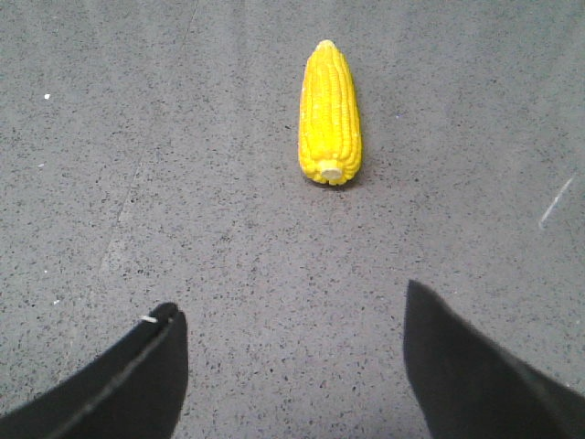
Which of pixel (x=271, y=25) or pixel (x=458, y=209) is the shorter distance from the camera?

pixel (x=458, y=209)

Is it more than 5 centimetres from the camera to pixel (x=557, y=389)?

Yes.

what depth is pixel (x=269, y=176) at
Use cm. Number only.

37.9

